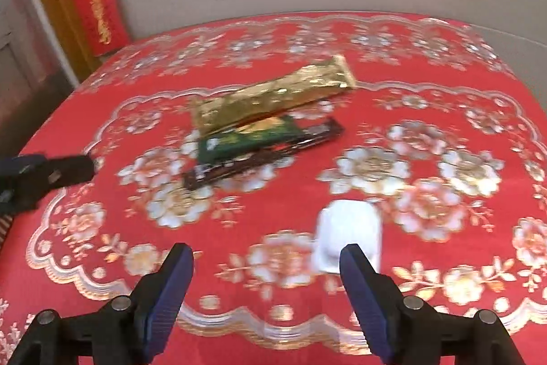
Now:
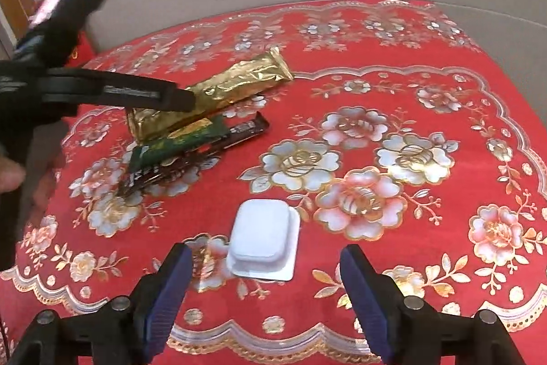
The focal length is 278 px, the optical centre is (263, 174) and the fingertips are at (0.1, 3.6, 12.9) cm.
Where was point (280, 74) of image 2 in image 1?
[345, 82]
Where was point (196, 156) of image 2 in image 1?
[269, 154]
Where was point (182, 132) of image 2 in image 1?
[253, 128]
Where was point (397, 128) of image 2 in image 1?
[453, 144]
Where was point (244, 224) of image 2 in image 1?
[335, 223]
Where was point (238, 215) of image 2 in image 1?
[322, 213]
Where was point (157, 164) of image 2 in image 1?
[230, 158]
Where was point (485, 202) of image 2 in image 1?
[524, 215]
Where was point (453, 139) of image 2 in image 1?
[498, 158]
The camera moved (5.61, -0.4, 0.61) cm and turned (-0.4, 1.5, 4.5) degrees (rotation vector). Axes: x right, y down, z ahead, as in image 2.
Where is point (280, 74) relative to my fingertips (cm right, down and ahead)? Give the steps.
Same point in image 1: (345, 82)
Lens distortion: too large to triangulate
Estimated depth ≈ 27.8 cm
Right of the camera ≈ 1.7 cm
Down from the camera ≈ -10.5 cm
From the fingertips = (right, down, depth) - fingertips = (1.7, -10.5, 27.8) - (0.1, 3.6, 12.9) = (1.6, -14.1, 14.9) cm
Between the fingers? no
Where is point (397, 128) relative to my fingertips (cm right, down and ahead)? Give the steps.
Same point in image 1: (453, 144)
Lens distortion: too large to triangulate
Estimated depth ≈ 21.3 cm
Right of the camera ≈ 11.3 cm
Down from the camera ≈ -3.9 cm
From the fingertips = (right, down, depth) - fingertips = (11.3, -3.9, 21.3) - (0.1, 3.6, 12.9) = (11.2, -7.5, 8.4) cm
Between the fingers? no
